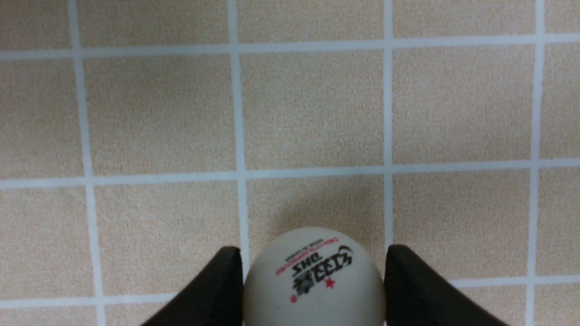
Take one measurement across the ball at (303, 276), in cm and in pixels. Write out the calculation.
Real size ≈ 3.5 cm
Opposite edges: (247, 276), (380, 276)
Apparent size = 380 - 247 = 133 px
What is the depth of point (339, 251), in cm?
10.5
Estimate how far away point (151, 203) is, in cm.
13.3
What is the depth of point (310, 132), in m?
0.133
